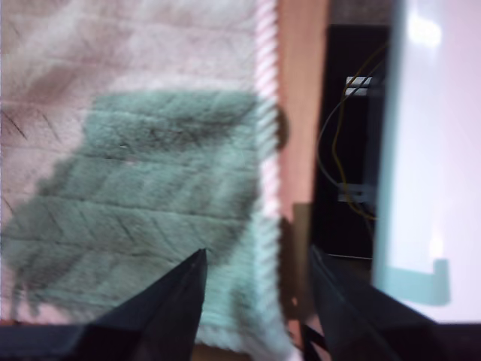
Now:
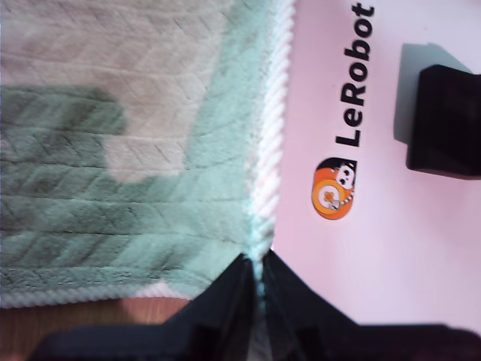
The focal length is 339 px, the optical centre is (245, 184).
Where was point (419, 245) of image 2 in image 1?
out of view
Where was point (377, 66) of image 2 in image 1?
out of view
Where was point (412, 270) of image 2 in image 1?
out of view
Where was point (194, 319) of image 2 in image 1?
on the gripper
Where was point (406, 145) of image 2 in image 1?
out of view
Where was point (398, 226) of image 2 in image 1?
out of view
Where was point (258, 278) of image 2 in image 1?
moved
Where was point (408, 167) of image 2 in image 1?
out of view
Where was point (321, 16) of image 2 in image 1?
out of view
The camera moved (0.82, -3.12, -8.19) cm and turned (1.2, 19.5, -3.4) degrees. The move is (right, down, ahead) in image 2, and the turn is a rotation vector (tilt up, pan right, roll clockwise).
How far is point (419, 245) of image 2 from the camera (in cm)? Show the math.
In image 1: out of view, so can't triangulate
Estimated depth ≈ 27.5 cm
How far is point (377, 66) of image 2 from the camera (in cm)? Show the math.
In image 1: out of view, so can't triangulate
Estimated depth ≈ 26.9 cm
